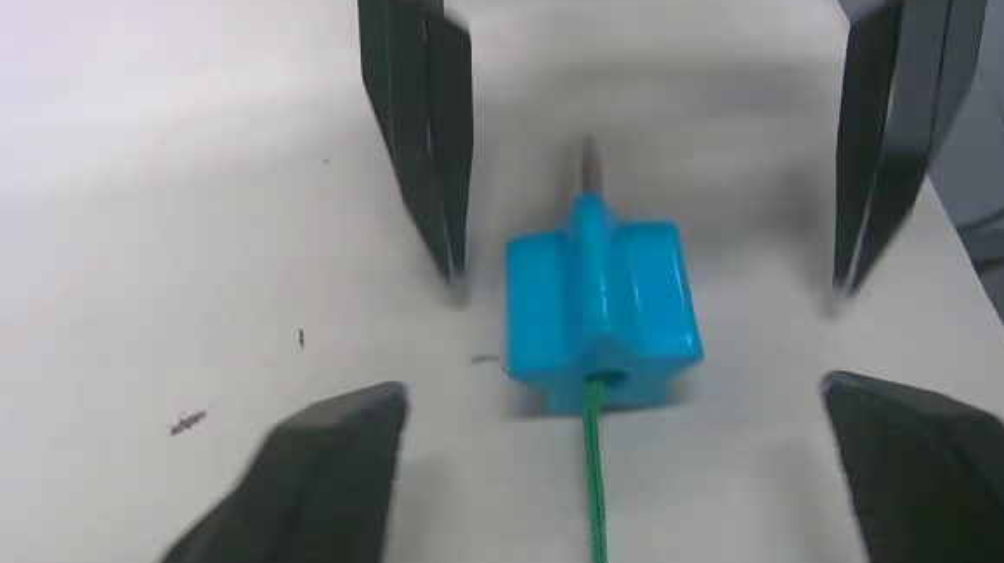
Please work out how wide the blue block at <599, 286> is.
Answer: 31 mm.
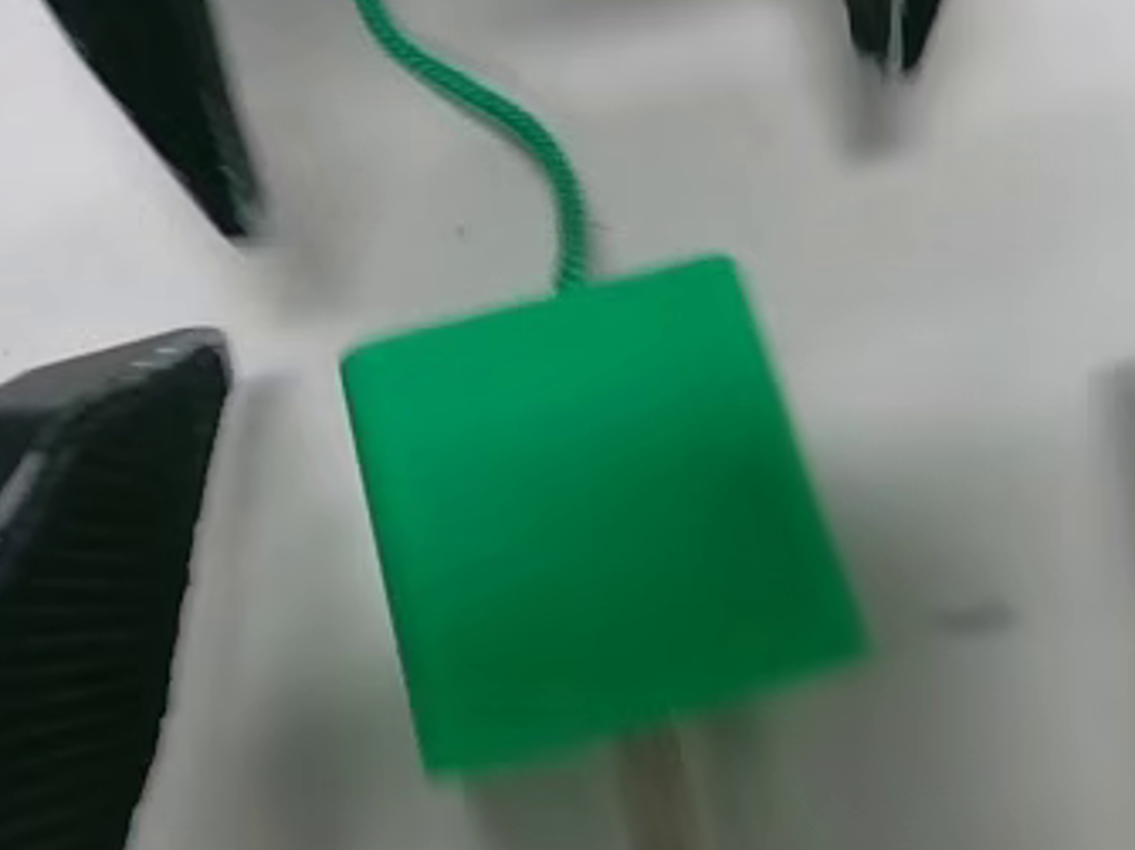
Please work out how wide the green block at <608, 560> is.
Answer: 28 mm.
